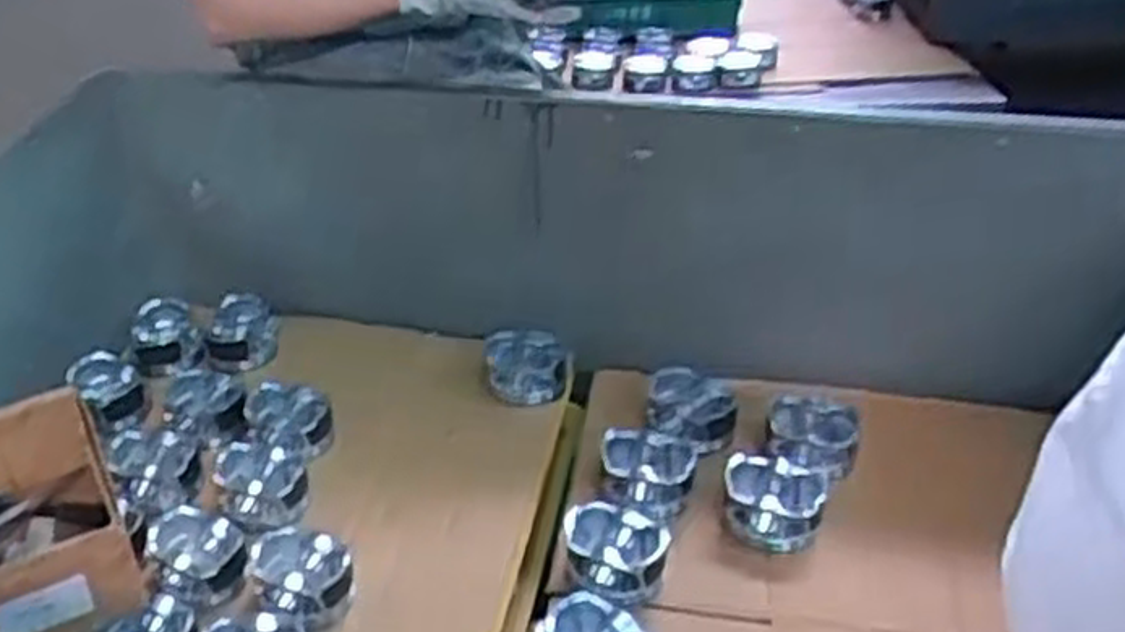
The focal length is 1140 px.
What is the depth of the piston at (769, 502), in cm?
101.8
